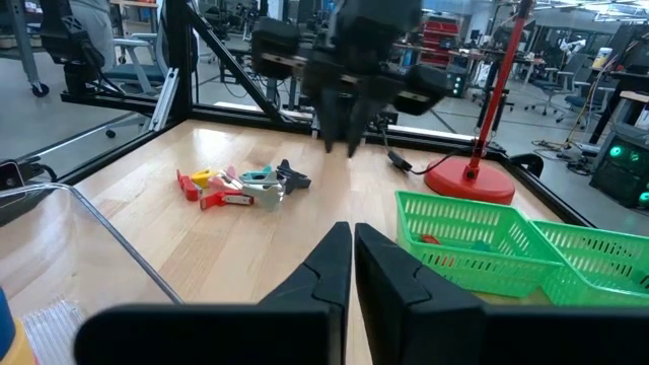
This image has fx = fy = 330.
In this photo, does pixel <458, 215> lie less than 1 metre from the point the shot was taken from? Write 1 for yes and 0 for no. 1
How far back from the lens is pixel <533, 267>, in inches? 12.5 inches
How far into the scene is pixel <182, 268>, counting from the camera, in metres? 0.313 metres
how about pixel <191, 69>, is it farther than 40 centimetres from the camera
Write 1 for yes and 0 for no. 1
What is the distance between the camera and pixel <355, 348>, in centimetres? 25.6 centimetres
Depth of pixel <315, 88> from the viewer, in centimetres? 31.3 centimetres
